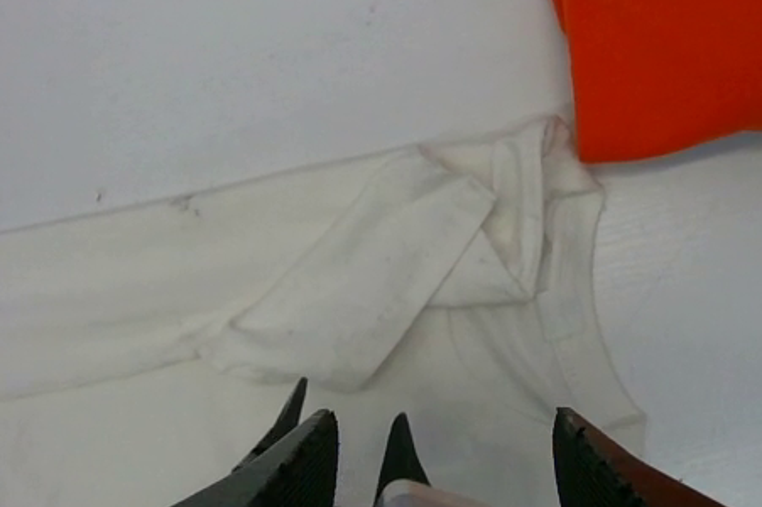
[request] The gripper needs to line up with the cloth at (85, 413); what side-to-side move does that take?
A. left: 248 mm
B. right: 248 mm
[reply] A
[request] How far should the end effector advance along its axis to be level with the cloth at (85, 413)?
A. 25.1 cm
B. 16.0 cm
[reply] B
